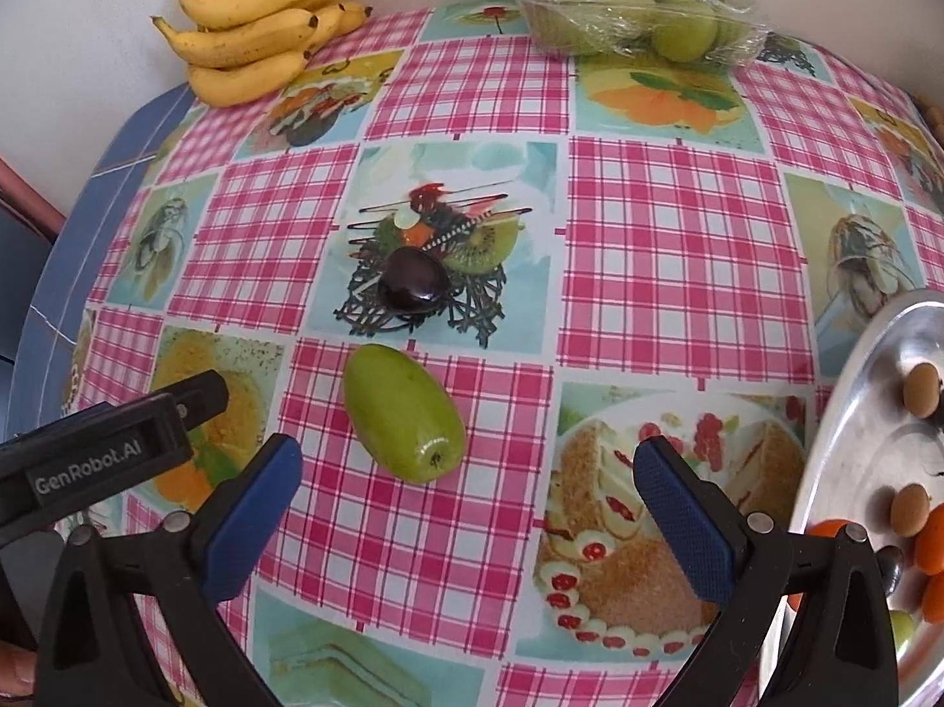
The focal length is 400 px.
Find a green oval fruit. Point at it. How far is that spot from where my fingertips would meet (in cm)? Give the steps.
Where the fingertips would meet: pixel (467, 429), depth ~ 12.9 cm
Green oval fruit: pixel (404, 418), depth ~ 12.9 cm
Ahead = object depth - fingertip depth = 12.9 - 12.9 = 0.0 cm
Right of the fingertips ~ -2.1 cm
Down from the fingertips ~ -0.4 cm
Straight-line distance = sqrt(ahead**2 + right**2 + down**2) = sqrt(0.0**2 + (-2.1)**2 + (-0.4)**2) = 2.1 cm
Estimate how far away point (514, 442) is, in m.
0.149
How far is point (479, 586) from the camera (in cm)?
13.0
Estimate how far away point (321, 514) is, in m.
0.153
